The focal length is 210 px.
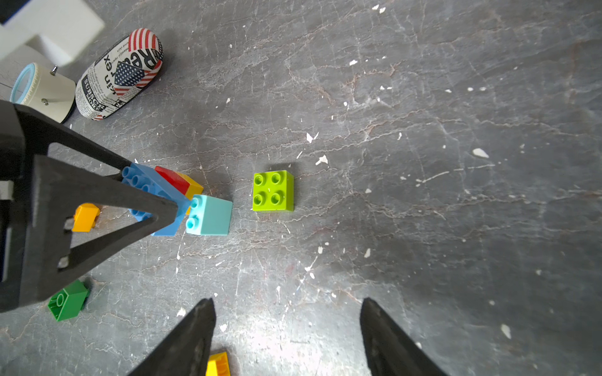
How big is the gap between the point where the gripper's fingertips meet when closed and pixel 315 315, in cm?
8.4

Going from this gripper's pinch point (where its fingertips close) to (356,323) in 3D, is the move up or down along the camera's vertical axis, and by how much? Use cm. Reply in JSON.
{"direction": "down", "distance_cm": 4.2}

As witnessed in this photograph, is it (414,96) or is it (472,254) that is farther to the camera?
(414,96)

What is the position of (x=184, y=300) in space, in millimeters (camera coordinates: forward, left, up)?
(211, 106, -105)

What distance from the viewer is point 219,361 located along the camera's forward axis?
17.7 centimetres

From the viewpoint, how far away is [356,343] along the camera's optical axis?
0.152 metres

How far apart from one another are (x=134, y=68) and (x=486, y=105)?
0.372 metres

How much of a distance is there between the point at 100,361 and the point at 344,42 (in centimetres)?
41.2

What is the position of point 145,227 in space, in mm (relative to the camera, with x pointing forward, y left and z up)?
(136, 93, -24)

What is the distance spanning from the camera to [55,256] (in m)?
0.094

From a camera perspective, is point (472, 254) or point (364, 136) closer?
point (472, 254)

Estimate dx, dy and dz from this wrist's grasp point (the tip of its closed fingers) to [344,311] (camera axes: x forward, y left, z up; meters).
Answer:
(0.064, -0.040, -0.036)

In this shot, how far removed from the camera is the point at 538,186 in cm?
13.3

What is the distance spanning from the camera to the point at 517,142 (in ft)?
0.461

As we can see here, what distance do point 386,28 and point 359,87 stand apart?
55 mm

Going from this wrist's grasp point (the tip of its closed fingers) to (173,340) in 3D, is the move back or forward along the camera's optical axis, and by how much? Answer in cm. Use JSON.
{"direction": "back", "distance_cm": 2.5}

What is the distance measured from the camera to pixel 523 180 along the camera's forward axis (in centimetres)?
13.6

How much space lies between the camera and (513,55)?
0.151 metres

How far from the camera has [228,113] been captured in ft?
0.775

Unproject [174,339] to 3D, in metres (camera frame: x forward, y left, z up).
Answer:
(0.070, 0.039, -0.047)

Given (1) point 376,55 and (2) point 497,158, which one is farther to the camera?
(1) point 376,55

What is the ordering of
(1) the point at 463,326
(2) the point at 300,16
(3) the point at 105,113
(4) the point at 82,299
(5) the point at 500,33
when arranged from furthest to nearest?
1. (3) the point at 105,113
2. (4) the point at 82,299
3. (2) the point at 300,16
4. (5) the point at 500,33
5. (1) the point at 463,326

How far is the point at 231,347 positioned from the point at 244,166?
154mm

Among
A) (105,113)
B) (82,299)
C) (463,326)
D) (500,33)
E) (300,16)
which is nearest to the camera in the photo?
(463,326)

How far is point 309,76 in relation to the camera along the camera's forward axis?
0.680 feet

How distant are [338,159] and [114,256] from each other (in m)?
0.288

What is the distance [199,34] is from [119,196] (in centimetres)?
25.7
